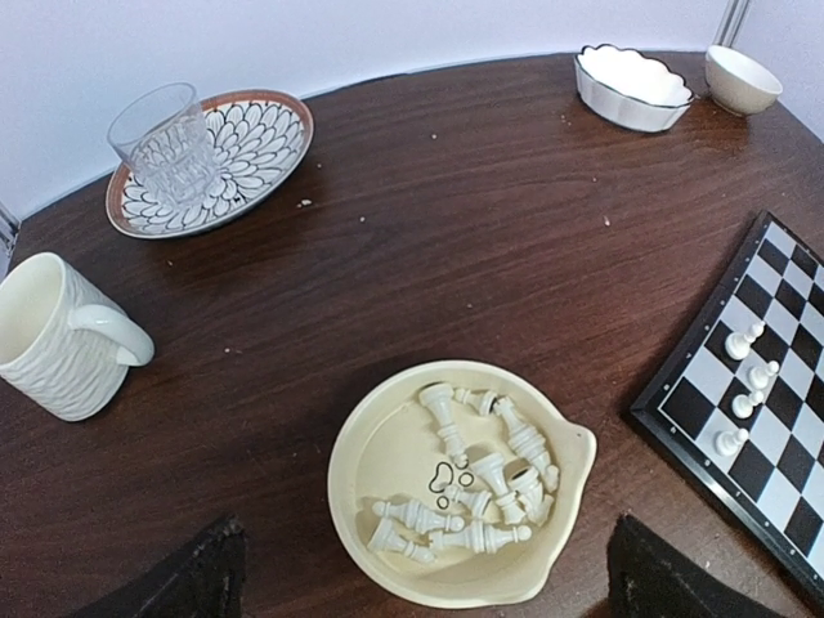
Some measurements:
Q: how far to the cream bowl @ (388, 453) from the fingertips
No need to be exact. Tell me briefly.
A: 0.14 meters in a straight line.
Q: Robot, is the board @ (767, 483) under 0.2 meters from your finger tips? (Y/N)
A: N.
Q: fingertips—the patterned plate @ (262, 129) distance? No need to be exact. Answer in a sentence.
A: Distance is 0.41 meters.
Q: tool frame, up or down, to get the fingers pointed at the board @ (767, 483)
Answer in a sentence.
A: To aim directly at the board @ (767, 483), the end effector must shift, in its own frame, down.
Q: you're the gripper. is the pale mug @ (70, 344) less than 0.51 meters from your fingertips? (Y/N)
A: Y.
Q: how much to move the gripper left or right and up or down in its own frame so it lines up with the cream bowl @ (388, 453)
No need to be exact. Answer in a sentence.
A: Go 0.02 meters to the left and 0.08 meters down.
